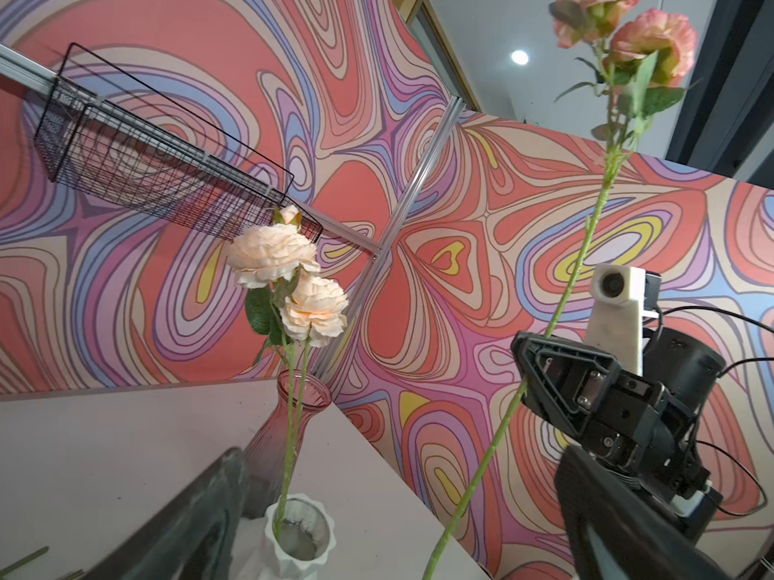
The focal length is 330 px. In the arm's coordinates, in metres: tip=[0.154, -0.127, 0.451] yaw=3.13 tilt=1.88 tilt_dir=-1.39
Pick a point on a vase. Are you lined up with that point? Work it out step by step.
Vase: at (299, 538)
Where the gripper would land if lowered vertically: below the picture
Gap right in the picture ~ 0.019 m
Gap up in the picture ~ 0.216 m
Picture right, in the arm's axes = (cos(yaw), sin(yaw)) = (cos(3.13), sin(3.13)) = (-1.000, 0.012)
Picture up, in the arm's axes = (-sin(yaw), cos(yaw)) = (-0.012, -1.000)
Move = gap right * picture right + gap up * picture up = 0.019 * (-1.000, 0.012) + 0.216 * (-0.012, -1.000) = (-0.022, -0.216) m
Goal = tip + move = (0.154, -0.127) + (-0.022, -0.216) = (0.132, -0.343) m
Distance to move = sqrt((-0.022)**2 + (-0.216)**2) = 0.217 m
Lined up (within 0.02 m)? 0.217 >= 0.02, so no
